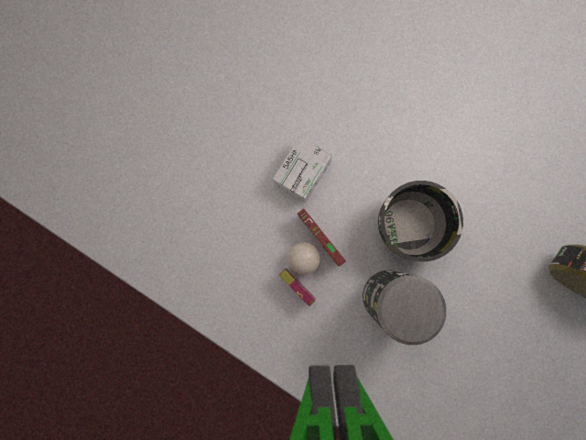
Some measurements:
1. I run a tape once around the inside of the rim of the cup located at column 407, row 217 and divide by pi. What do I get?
Around 3.2 in
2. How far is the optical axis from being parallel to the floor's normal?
Around 6°
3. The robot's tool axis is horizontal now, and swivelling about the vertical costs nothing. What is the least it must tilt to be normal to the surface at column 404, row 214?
Around 90°
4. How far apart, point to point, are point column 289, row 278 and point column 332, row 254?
Around 2.3 in
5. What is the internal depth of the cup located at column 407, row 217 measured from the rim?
Around 2.4 in
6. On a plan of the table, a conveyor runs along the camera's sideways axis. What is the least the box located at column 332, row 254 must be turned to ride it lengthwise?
Around 52°
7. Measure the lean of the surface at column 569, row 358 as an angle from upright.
Around 90°
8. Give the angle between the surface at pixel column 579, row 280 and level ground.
Around 89°
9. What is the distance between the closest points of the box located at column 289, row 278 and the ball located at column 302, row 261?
Around 0.2 in
